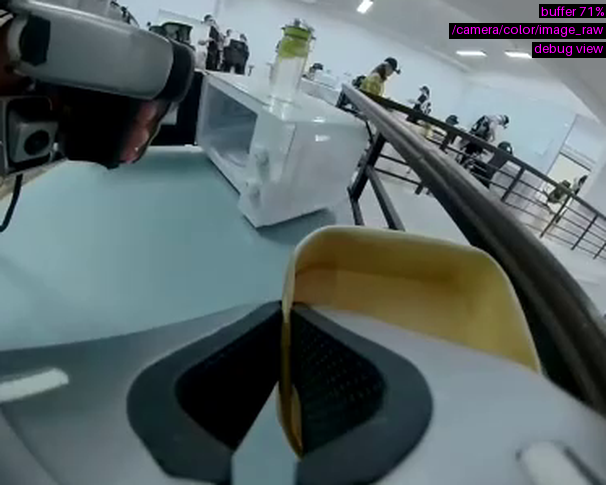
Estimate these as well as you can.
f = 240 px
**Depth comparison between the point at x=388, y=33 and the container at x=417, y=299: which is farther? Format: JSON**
{"answer": "point at x=388, y=33"}

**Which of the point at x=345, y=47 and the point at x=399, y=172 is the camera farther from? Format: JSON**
{"answer": "point at x=345, y=47"}

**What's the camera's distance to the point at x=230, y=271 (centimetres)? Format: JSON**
{"answer_cm": 43.8}

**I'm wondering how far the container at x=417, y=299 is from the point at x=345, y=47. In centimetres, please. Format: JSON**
{"answer_cm": 647.3}

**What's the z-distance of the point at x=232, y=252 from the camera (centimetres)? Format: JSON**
{"answer_cm": 47.0}

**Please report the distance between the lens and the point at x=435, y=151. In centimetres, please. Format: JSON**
{"answer_cm": 53.5}

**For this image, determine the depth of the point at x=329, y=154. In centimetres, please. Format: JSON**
{"answer_cm": 51.1}

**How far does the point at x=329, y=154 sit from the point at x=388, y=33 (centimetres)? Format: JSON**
{"answer_cm": 643.1}

